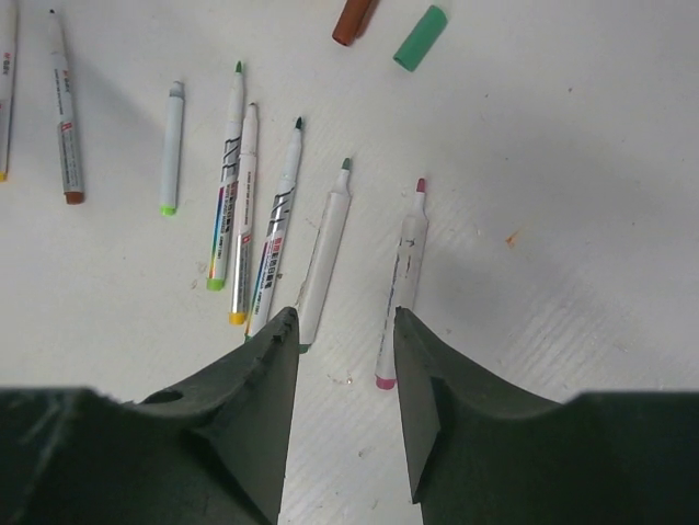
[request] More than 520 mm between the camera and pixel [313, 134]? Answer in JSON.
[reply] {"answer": false}
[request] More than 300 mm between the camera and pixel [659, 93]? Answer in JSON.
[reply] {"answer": false}
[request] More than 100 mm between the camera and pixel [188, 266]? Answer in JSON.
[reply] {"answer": true}
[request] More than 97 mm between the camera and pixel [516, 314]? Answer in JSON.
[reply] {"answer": true}
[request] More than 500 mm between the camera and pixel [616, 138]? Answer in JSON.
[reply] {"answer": false}
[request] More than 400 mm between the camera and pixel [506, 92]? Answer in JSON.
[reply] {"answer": false}
